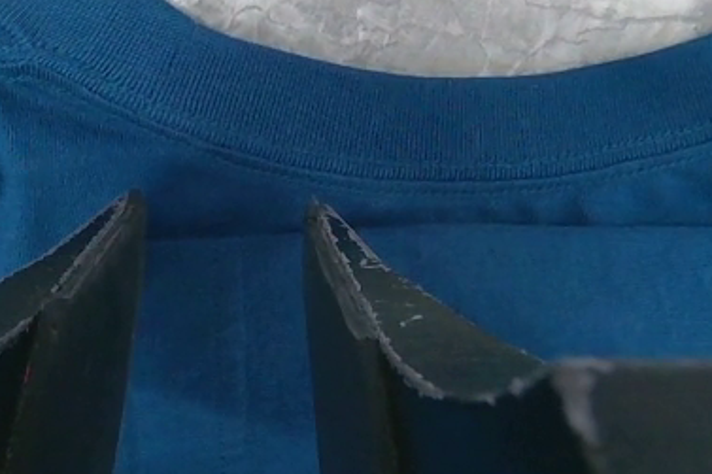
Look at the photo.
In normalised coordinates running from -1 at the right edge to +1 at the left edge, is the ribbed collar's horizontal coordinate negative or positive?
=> Positive
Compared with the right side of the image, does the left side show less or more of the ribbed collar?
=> More
